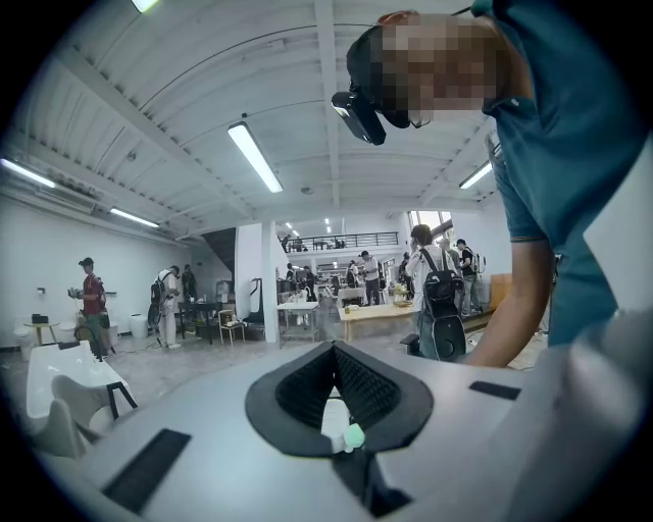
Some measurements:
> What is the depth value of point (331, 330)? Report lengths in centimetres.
Around 324.6 centimetres
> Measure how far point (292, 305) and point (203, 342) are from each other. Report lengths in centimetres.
Around 227.1 centimetres
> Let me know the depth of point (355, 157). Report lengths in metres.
Around 1.930 metres
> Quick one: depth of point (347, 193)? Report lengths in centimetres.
Around 291.6 centimetres
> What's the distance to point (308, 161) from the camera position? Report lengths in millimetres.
Around 1974 millimetres
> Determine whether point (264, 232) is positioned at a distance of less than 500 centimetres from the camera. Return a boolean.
True
